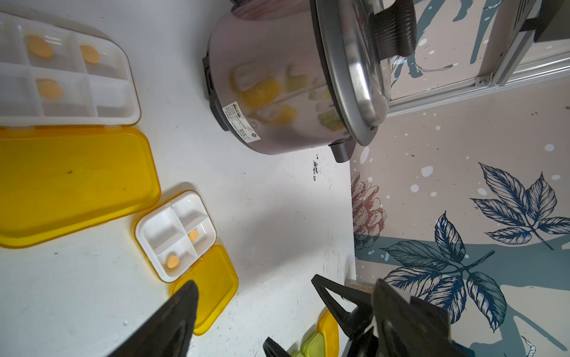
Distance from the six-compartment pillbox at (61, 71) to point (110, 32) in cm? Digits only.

6.9

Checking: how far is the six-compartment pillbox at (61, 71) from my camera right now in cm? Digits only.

13.9

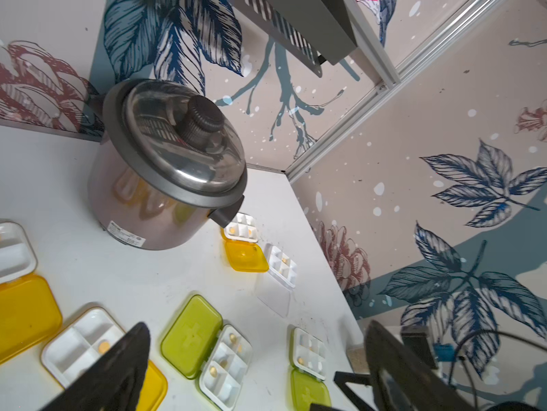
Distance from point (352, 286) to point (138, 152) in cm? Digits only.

71.0

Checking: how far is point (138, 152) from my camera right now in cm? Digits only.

23.3

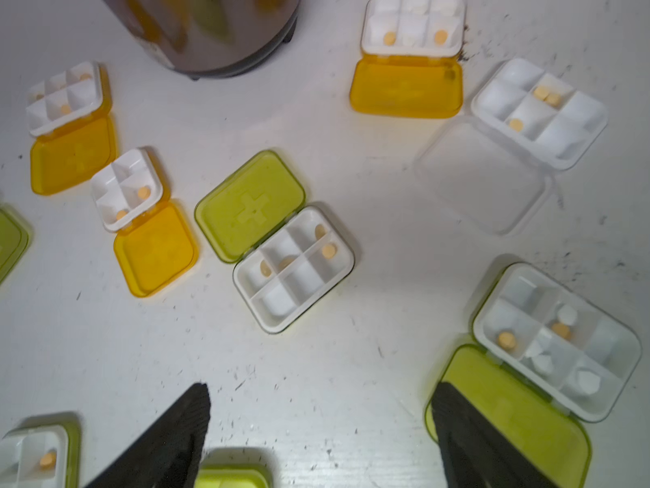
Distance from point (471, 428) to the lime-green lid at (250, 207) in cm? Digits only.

23.6

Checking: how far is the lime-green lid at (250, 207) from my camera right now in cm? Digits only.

26.6

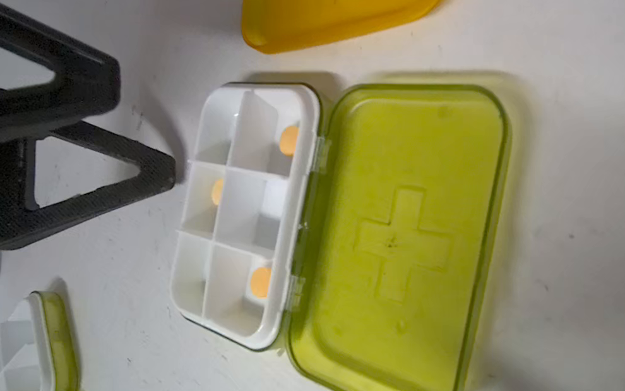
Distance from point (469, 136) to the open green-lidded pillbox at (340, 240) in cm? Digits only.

6.0

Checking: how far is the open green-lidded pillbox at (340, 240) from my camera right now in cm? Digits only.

16.2

